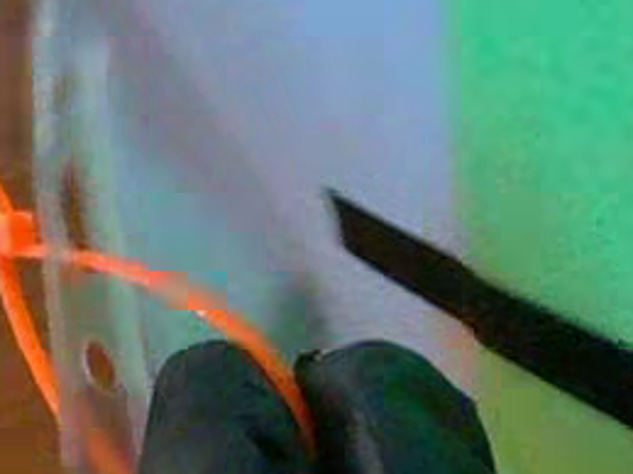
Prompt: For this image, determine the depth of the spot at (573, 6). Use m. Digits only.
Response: 0.163

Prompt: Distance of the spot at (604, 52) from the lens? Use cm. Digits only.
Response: 16.0

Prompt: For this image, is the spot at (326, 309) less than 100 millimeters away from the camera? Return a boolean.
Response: False

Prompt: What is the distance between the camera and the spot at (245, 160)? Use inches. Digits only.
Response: 12.8

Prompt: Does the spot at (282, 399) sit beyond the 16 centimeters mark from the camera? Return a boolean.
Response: False

